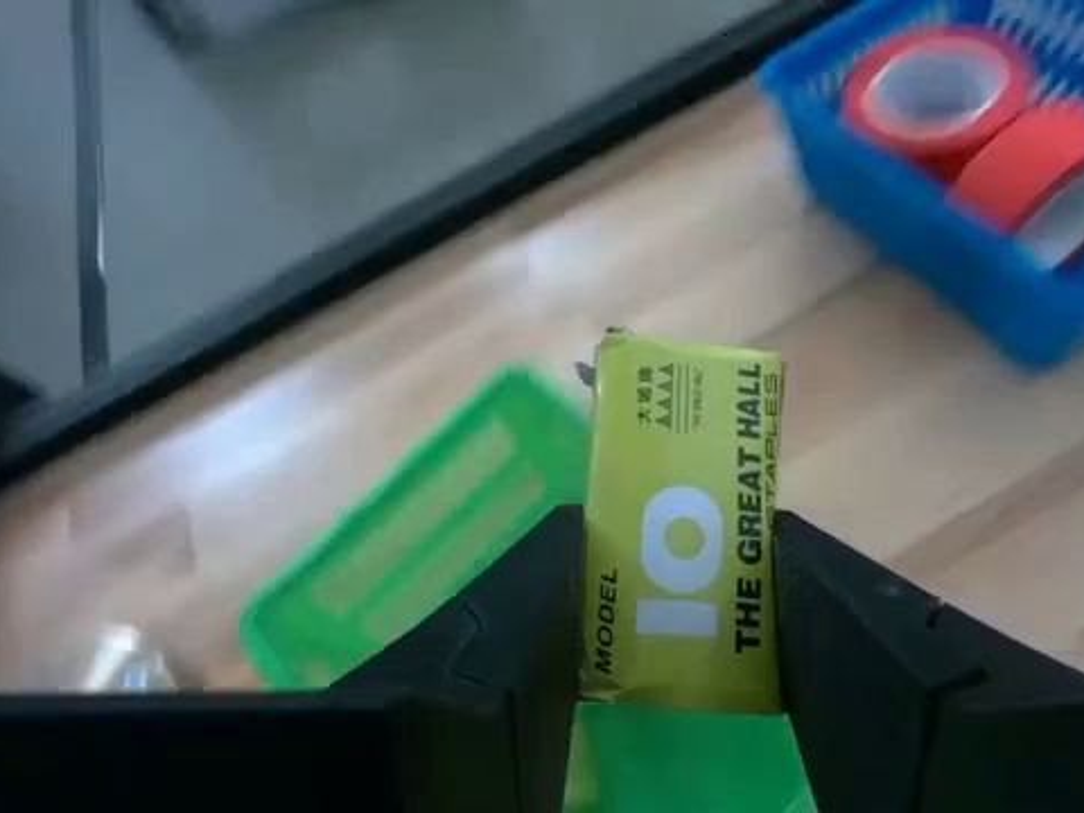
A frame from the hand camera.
Distance from camera: which is greater, the green basket at pixel x=493, y=473 or the yellow-green staple box?
=> green basket
the yellow-green staple box how wide
Use millimeters. No need to be exact.
=> 25
What's the distance between the yellow-green staple box at pixel x=678, y=635 and the green basket at pixel x=493, y=473 in millimeters? No need to be exact.
=> 159
Could you tell me how long the yellow-green staple box is in the real world in millimeters? No need to be exact.
=> 50
